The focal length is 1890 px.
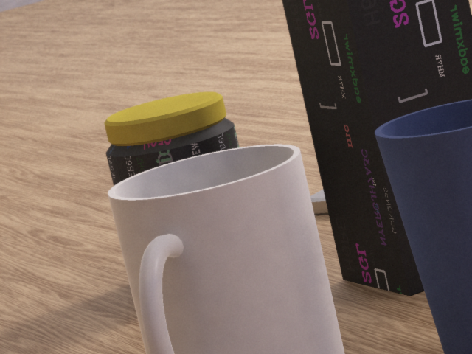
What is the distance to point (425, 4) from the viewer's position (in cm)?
100.2

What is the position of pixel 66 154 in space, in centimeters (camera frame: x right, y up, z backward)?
(-15.6, 2.1, -174.6)

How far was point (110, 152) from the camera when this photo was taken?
1135 mm

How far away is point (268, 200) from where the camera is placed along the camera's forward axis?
2.723 ft

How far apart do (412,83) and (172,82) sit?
1.08 m

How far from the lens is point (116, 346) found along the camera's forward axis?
3.425 ft

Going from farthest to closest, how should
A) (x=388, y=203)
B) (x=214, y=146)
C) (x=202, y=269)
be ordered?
(x=214, y=146), (x=388, y=203), (x=202, y=269)

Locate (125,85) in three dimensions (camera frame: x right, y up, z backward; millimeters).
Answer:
(-126, 104, -2143)

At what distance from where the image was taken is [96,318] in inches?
43.98

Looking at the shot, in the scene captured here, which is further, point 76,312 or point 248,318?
point 76,312

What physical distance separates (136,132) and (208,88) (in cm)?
85.4

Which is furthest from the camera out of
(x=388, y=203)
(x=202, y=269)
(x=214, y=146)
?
(x=214, y=146)

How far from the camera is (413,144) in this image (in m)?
0.84

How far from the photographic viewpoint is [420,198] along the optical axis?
846 mm

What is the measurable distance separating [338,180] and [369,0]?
0.366 ft

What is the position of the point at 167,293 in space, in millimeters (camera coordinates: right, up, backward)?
(-31, -52, -837)

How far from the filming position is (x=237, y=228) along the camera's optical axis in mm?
825

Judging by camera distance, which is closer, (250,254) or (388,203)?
(250,254)

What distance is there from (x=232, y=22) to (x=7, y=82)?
32.1 centimetres

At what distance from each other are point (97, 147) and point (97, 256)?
1.548 ft

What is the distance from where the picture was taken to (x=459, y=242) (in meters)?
0.84

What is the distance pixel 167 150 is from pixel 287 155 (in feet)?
0.77

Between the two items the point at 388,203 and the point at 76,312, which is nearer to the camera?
the point at 388,203
